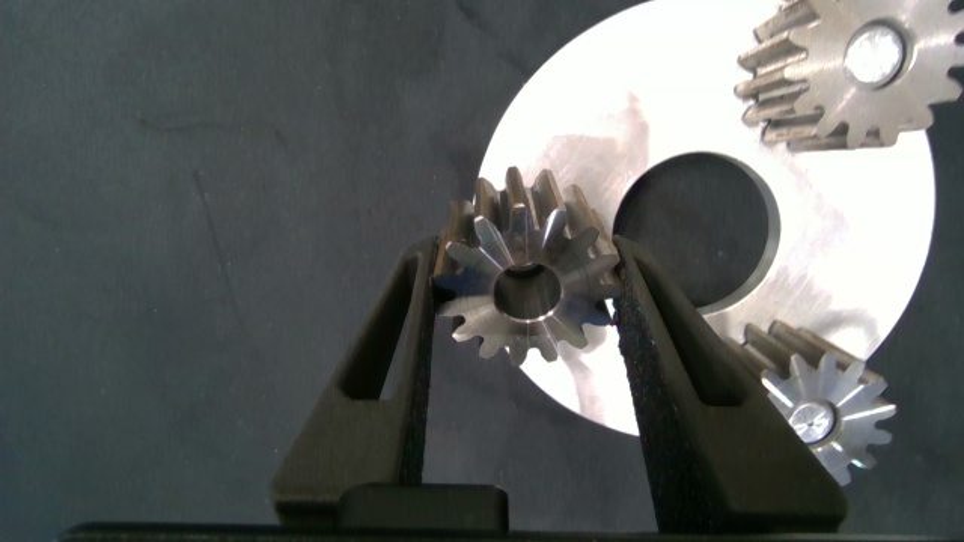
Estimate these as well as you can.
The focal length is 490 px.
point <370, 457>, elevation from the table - 9.5 centimeters
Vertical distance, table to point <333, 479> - 9.8 centimeters
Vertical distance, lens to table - 15.4 centimeters
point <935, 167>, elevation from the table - 0.0 centimeters
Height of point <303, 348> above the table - 0.0 centimeters
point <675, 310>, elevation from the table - 6.0 centimeters
